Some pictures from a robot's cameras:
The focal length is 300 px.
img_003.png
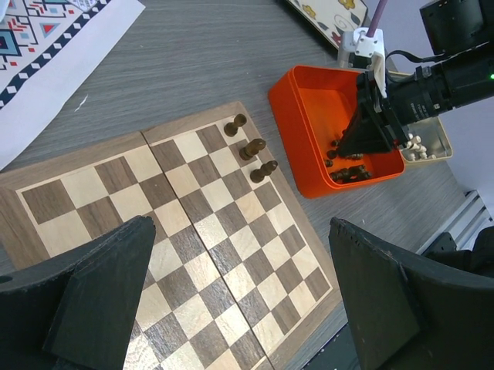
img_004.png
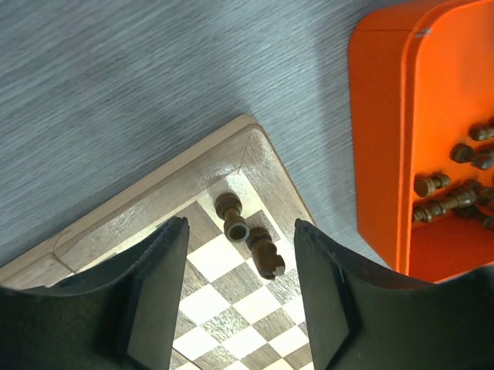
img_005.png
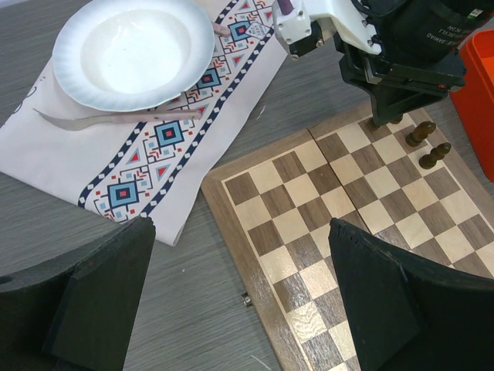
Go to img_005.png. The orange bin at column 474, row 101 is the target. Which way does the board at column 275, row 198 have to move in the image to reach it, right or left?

right

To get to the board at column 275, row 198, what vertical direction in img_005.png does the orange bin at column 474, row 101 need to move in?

down

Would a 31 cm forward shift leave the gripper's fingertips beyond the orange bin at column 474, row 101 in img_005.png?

Yes

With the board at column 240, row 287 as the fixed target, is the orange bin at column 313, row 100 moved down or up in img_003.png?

down

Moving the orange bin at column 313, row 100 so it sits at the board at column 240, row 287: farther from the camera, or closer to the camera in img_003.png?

closer

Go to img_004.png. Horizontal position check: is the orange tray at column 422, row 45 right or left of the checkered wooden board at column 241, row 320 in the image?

right

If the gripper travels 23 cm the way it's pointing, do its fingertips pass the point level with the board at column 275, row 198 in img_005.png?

Yes

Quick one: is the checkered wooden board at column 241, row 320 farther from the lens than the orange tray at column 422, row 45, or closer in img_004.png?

farther

